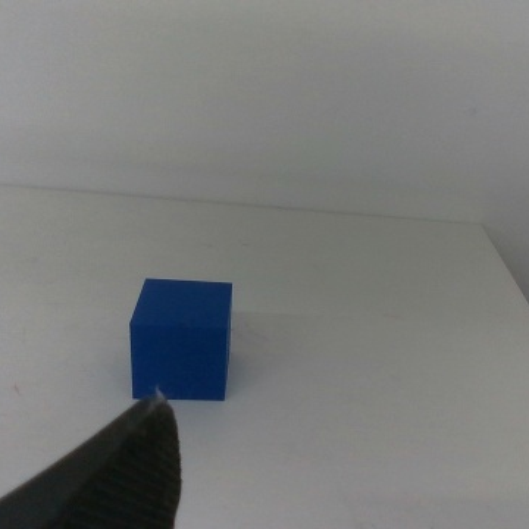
left/right distance from the fingertips to the blue cube
A) 9.8 cm left B) 9.8 cm right
=> A
How far forward of the tool tip is the blue cube, along the tool axis?
A) 22.7 cm B) 10.5 cm C) 4.9 cm
=> A
